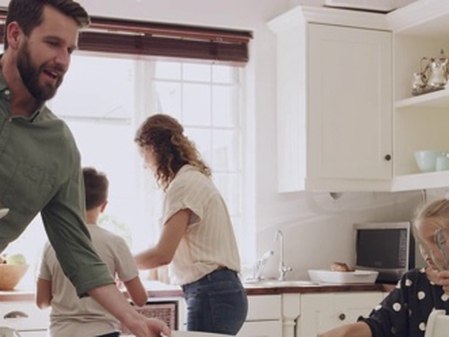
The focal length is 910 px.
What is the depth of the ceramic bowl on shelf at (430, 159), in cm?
446.5
